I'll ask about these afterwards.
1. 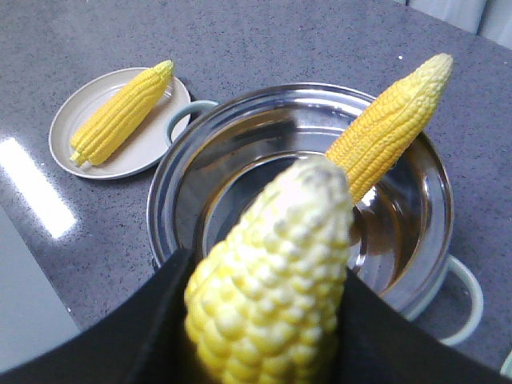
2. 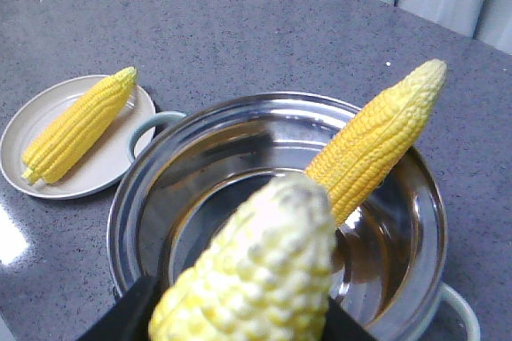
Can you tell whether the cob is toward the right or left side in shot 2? left
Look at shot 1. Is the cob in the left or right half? left
